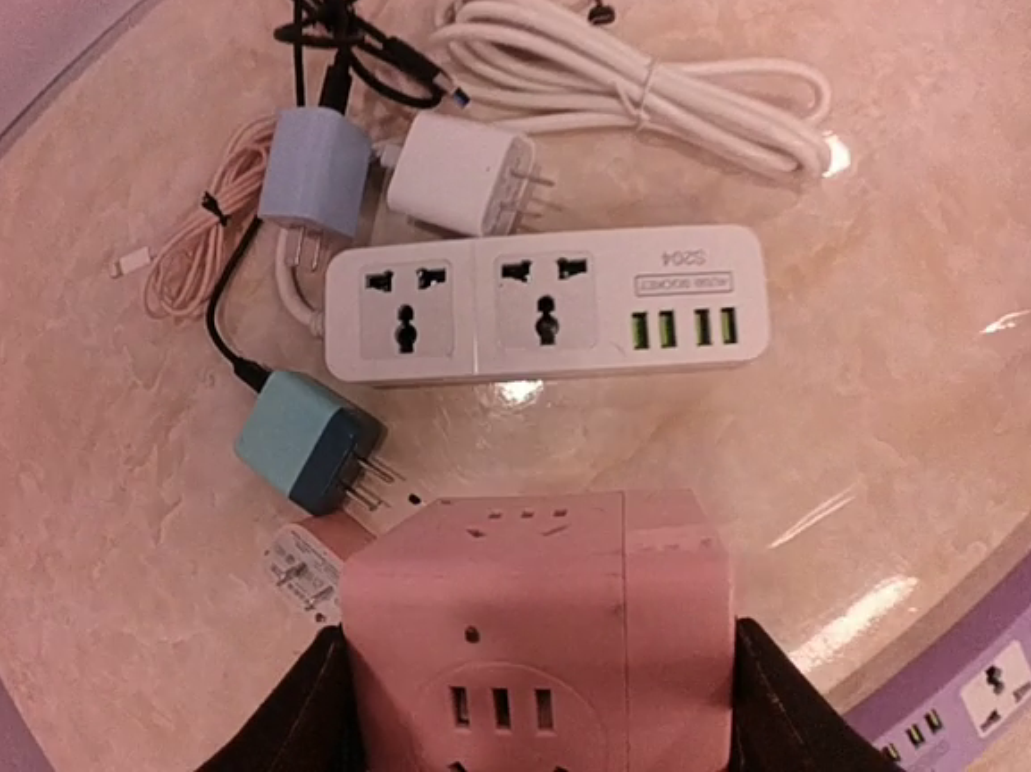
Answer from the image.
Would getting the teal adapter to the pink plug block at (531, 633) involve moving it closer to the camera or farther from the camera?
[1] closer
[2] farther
1
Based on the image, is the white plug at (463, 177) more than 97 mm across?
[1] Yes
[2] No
2
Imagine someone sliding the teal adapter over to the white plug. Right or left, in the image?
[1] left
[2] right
2
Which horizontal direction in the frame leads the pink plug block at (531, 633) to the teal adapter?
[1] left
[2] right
1
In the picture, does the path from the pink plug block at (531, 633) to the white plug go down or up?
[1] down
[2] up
2
